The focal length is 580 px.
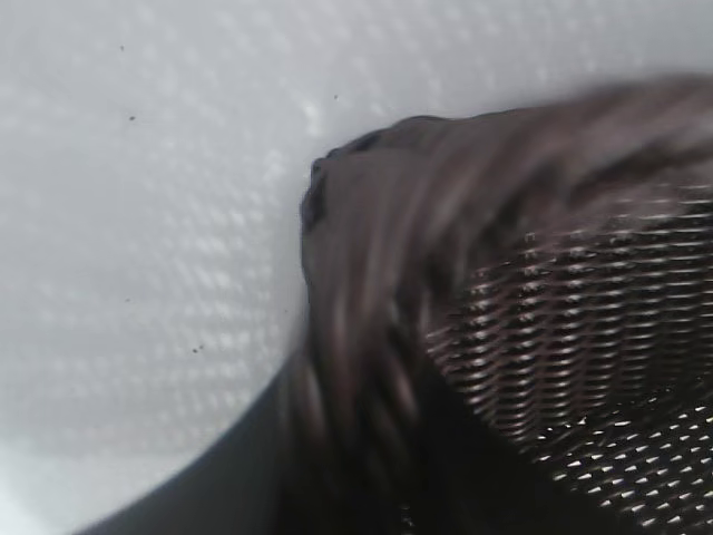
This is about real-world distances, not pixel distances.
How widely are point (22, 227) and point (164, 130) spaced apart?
46 millimetres

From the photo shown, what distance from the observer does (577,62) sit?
0.653 feet

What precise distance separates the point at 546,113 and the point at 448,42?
0.04 metres

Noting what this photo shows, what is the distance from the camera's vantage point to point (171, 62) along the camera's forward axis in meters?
0.15

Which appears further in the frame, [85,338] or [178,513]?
[85,338]

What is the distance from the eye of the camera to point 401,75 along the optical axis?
0.586ft

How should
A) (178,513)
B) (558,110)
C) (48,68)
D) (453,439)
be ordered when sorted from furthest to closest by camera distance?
1. (558,110)
2. (48,68)
3. (453,439)
4. (178,513)

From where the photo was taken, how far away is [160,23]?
15.0 centimetres

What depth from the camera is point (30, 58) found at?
14.3 cm

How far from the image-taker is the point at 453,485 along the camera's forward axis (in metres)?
0.08

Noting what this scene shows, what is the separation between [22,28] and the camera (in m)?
0.14

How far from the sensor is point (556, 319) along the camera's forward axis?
0.697 ft

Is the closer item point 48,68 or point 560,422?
point 48,68

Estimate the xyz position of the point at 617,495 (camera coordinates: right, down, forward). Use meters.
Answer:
(0.105, 0.100, 0.239)

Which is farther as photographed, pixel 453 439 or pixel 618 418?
pixel 618 418

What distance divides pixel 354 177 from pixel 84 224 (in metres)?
0.08

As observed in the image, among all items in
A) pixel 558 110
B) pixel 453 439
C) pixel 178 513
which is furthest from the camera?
pixel 558 110

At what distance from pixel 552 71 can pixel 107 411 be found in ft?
0.61

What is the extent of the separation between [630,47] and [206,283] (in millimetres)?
167

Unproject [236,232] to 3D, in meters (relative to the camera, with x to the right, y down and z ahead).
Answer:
(-0.039, -0.006, 0.179)

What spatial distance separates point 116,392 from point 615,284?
178mm

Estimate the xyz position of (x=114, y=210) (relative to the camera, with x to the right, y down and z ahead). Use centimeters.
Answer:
(-7.0, -1.2, 16.3)

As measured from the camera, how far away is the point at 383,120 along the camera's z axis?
0.595ft
